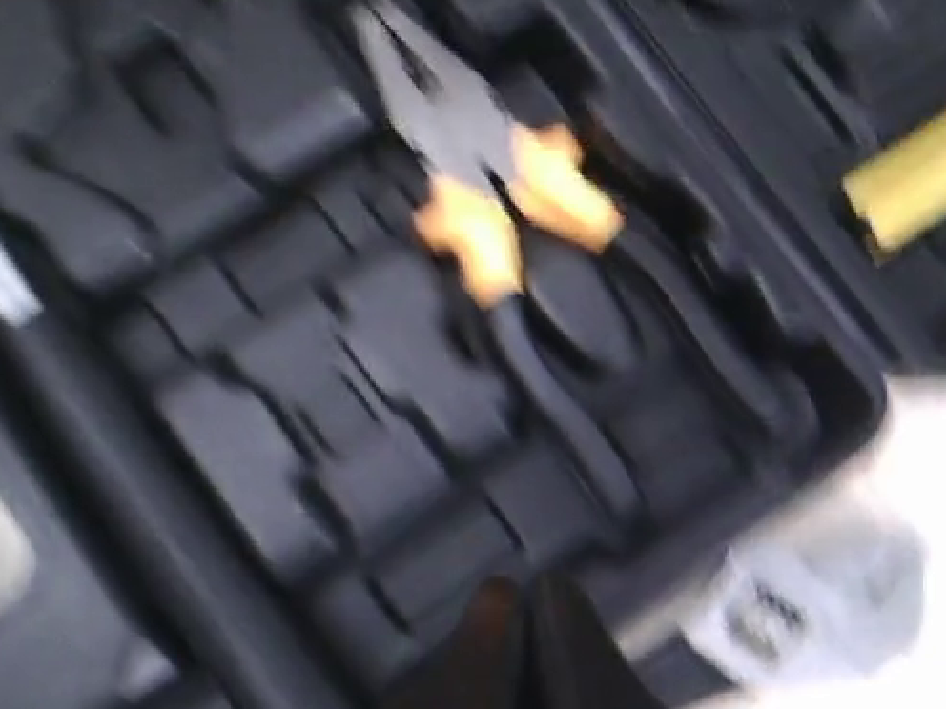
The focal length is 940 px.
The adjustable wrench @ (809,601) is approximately 3.7 cm in width.
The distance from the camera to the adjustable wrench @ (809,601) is 23.1 cm.
